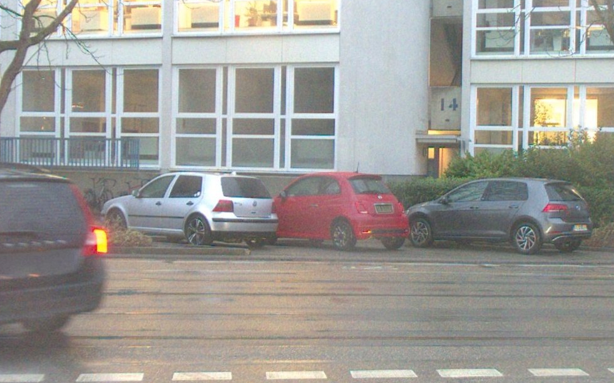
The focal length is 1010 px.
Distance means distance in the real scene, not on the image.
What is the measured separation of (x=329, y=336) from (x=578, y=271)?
26.8 feet

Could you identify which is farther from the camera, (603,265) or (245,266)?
(603,265)

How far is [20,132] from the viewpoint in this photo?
3186 cm

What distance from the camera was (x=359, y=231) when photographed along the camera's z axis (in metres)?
19.5

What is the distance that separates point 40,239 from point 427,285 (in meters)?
6.77

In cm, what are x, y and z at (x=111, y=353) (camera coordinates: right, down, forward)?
(-166, 131, 873)

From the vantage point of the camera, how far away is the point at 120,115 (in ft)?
99.7

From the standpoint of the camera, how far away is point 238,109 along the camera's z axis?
3349 cm

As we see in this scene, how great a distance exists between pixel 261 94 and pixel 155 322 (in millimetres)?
25099

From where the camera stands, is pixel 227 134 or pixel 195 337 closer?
pixel 195 337

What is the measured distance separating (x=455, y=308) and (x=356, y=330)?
2.00m

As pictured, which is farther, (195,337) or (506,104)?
(506,104)

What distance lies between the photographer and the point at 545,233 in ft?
62.9

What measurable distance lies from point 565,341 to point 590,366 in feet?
3.76

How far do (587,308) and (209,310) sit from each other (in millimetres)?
4377

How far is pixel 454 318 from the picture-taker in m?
10.9

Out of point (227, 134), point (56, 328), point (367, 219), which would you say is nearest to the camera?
point (56, 328)

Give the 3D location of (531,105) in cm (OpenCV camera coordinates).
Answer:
(733, -268, 3268)

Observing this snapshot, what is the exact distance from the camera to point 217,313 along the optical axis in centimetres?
1091

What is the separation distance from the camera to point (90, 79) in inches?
1387

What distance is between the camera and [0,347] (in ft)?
25.5

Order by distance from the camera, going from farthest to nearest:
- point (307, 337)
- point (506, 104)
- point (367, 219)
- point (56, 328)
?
point (506, 104)
point (367, 219)
point (307, 337)
point (56, 328)

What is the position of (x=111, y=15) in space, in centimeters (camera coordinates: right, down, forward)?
(-579, -501, 3047)
